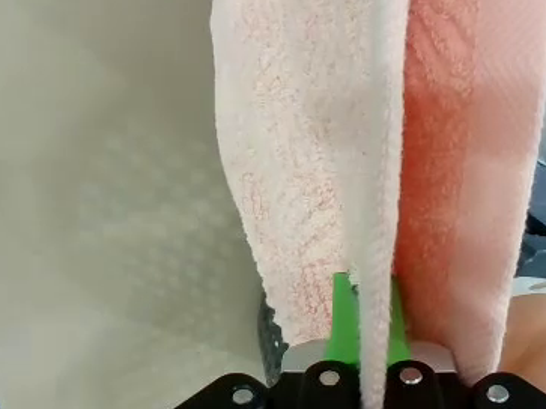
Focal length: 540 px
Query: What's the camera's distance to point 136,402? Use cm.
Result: 57.5 centimeters
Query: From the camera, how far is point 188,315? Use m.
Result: 0.555 meters
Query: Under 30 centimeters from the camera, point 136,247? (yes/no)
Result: no
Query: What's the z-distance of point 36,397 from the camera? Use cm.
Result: 54.5 centimeters
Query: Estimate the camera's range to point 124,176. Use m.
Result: 0.495 meters
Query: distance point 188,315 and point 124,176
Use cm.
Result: 16.0 centimeters
